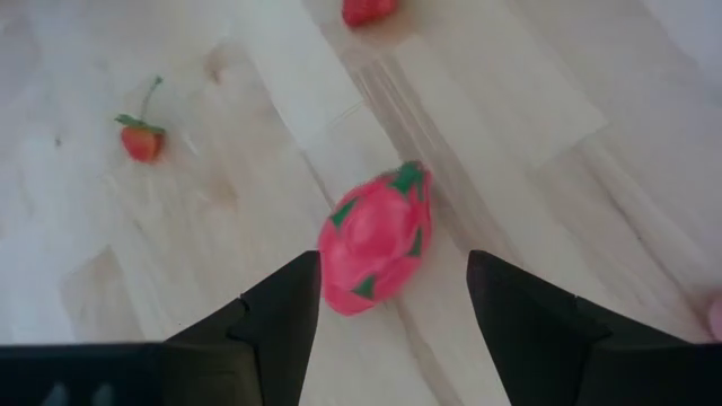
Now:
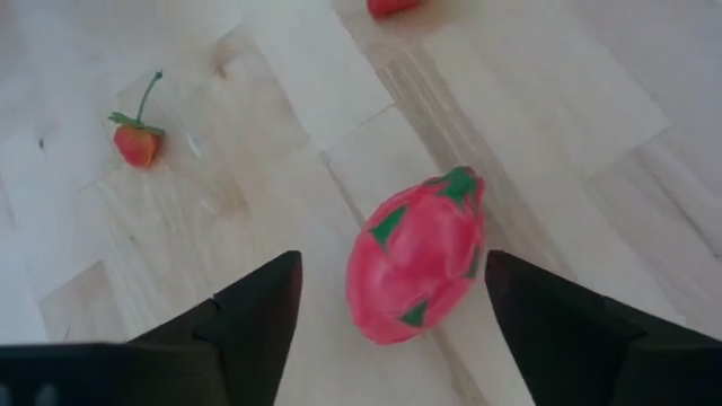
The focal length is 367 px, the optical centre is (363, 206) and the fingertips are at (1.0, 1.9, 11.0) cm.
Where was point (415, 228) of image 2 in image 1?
[370, 214]
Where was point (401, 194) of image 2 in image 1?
[361, 184]
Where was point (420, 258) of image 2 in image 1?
[370, 240]
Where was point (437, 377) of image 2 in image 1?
[398, 346]
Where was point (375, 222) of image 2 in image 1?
[336, 210]
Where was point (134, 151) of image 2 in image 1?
[138, 148]
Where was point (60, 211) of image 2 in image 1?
[74, 202]
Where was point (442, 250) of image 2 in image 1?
[390, 233]
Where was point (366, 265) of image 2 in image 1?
[328, 246]
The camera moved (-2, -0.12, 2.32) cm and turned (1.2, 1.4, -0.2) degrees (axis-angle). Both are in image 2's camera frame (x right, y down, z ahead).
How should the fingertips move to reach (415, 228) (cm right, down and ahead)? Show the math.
Match in image 1: (370, 214)
Lens distortion: small
With the camera's turn undone = (370, 214) rotated by (-1.2, -1.4, 0.2) degrees = (361, 222)
Disparity in x = 361 - 415 = -54 px
Pixels from centre = 361 - 363 = -2 px
Depth = (focal length * move right - pixels from centre * move ahead) / disparity = (367 * (-2) - (-2) * 2.32) / (-54) = (-734 - (-4.64)) / (-54) = -729.36 / (-54) = 13.5 cm
Right of the camera = (x - centre x) * depth / focal length = (415 - 363) * 13.5 / 367 = 1.9 cm
Down from the camera = (y - centre y) * depth / focal length = (228 - 206) * 13.5 / 367 = 0.8 cm
Offset = (right, down, depth) - fingertips = (1.9, 0.8, 13.5) - (1.0, 1.9, 11.0) = (0.9, -1.1, 2.5) cm
Would closing now pinch that exact spot? no
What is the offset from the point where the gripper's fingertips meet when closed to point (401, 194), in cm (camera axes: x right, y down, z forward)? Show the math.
Match in image 1: (361, 184)
Lens distortion: small
With the camera's turn undone = (361, 184) rotated by (-1.2, -1.4, 0.2) degrees = (352, 192)
Disparity in x = 352 - 401 = -49 px
Pixels from centre = 352 - 363 = -11 px
Depth = (focal length * move right - pixels from centre * move ahead) / disparity = (367 * (-2) - (-11) * 2.32) / (-49) = (-734 - (-25.52)) / (-49) = -708.48 / (-49) = 14.5 cm
Right of the camera = (x - centre x) * depth / focal length = (401 - 363) * 14.5 / 367 = 1.5 cm
Down from the camera = (y - centre y) * depth / focal length = (194 - 206) * 14.5 / 367 = -0.5 cm
Offset = (right, down, depth) - fingertips = (1.5, -0.5, 14.5) - (1.0, 1.9, 11.0) = (0.5, -2.4, 3.5) cm
Would closing now pinch that exact spot? no
